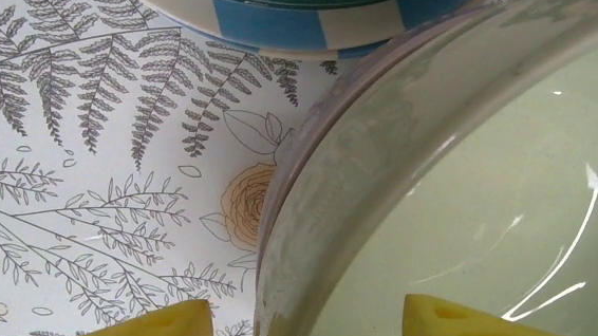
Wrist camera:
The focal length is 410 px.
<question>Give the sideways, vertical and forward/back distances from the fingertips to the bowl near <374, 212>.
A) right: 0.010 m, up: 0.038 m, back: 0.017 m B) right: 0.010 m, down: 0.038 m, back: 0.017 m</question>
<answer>A</answer>
